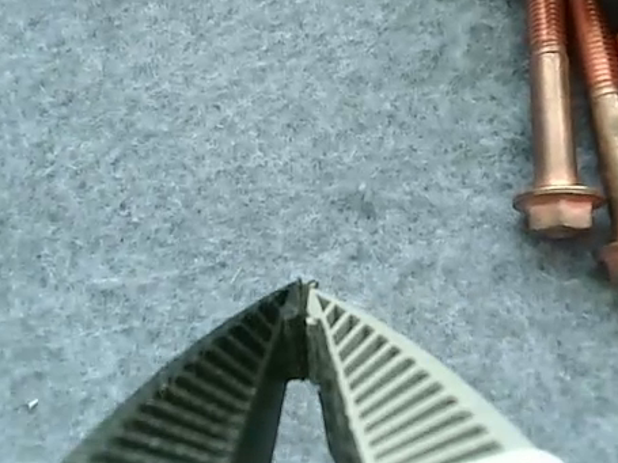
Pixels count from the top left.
[request] Is pixel 436,408 further away from the camera than pixel 86,173?
[reply] No.
[request] Tell me the distance from the viewpoint to pixel 504,162. (Unit: inches) Reply in plain English.
[reply] Pixel 504,162 sits about 6.1in away.
[request] is pixel 298,247 further away than 5in from cam
[reply] Yes.
[request] From pixel 436,408, how far is pixel 368,251? (Unit: inches) Reply in plain English.
[reply] Estimated: 2.8in.
[request] Pixel 349,73 and pixel 211,421: which one is nearer to the camera? Reply in plain English.
[reply] Pixel 211,421 is in front.
[request] Please report the distance between the lens and pixel 368,251. (Unit: inches) Reply in plain English.
[reply] 6.3in or so.
